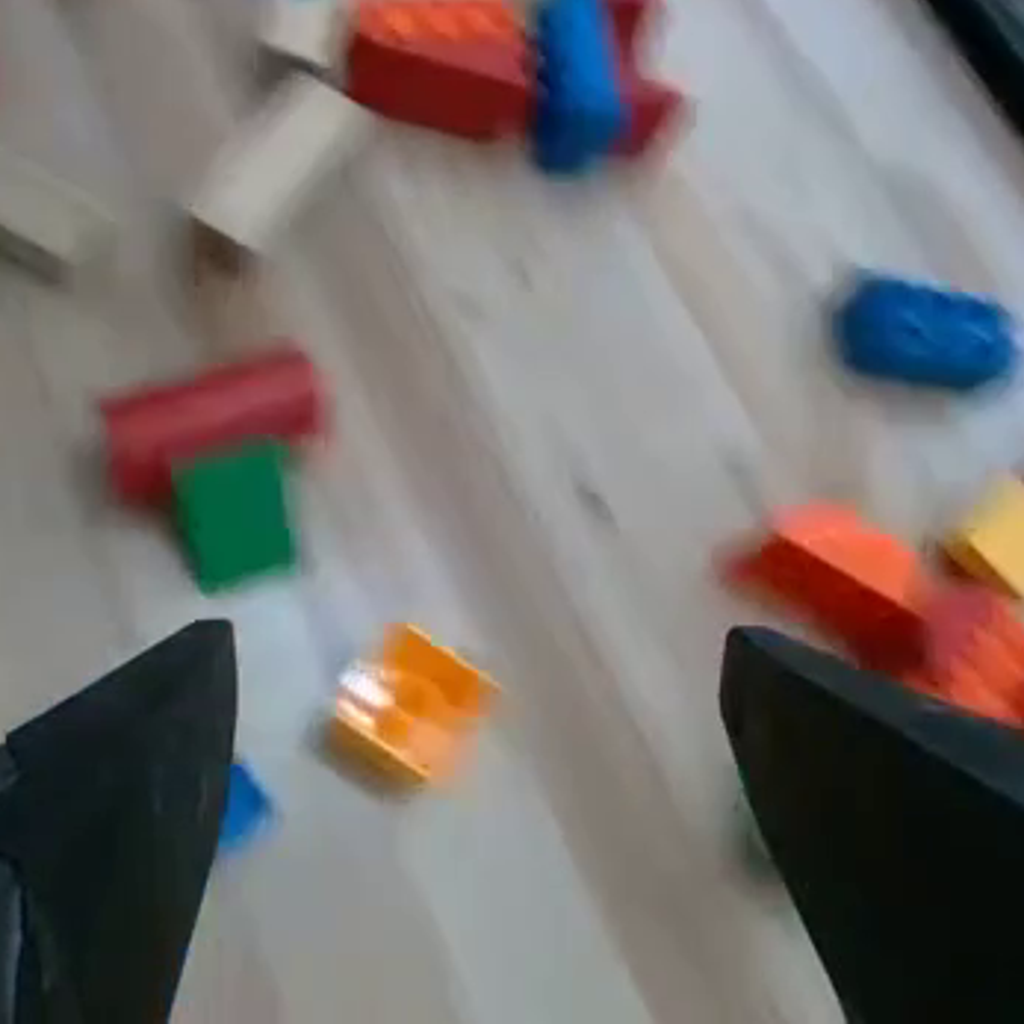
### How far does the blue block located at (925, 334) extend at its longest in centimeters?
I make the blue block located at (925, 334) about 6.6 centimetres.

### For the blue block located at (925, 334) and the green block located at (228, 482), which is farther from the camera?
The blue block lies farther out.

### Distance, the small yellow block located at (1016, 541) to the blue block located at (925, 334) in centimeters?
Around 8.0 centimetres.

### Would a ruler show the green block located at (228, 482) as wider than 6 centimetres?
No

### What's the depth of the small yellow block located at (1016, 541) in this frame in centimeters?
Its depth is about 32.1 centimetres.

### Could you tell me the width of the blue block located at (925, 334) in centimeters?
Maybe 3.6 centimetres.

